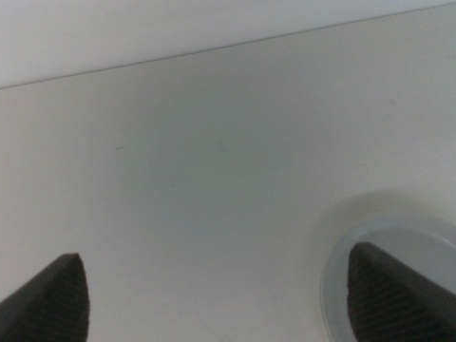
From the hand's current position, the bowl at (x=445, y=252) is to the right.
